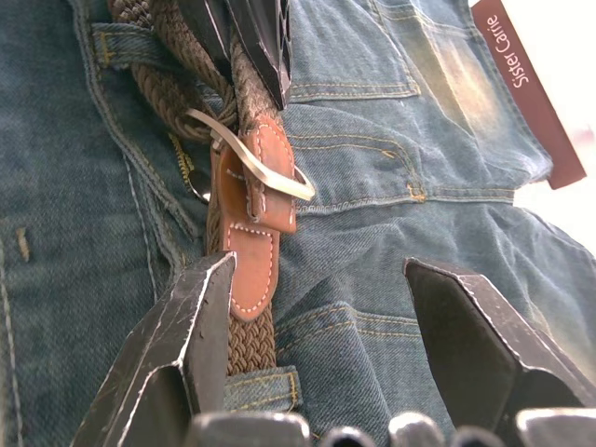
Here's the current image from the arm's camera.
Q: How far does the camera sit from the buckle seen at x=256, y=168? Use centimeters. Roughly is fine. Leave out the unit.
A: 11
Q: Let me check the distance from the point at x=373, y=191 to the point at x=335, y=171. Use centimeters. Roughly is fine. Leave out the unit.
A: 3
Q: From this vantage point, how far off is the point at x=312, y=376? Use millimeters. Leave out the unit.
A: 141
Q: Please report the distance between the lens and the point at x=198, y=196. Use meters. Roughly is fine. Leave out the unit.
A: 0.14
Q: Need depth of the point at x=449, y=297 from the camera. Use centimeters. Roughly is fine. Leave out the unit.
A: 8
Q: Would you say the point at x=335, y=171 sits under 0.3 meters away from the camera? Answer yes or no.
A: Yes.
